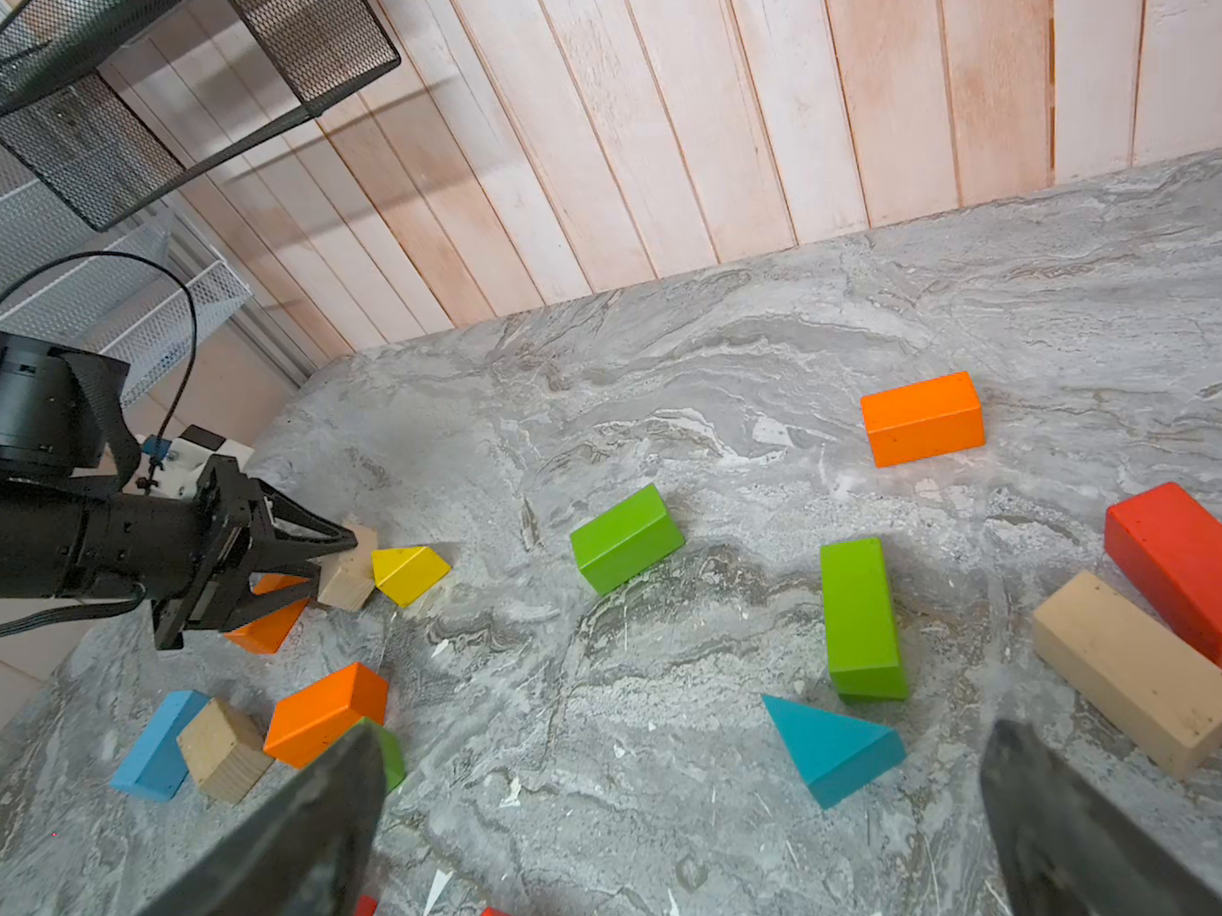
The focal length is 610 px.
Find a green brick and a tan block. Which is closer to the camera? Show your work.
Green brick: at (864, 659), depth ≈ 25.6 cm
Tan block: at (1168, 698), depth ≈ 20.7 cm
Compare the depths: 20.7 < 25.6
Closer: tan block
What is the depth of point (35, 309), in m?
0.591
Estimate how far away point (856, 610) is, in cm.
27.2
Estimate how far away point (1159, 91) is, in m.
0.409
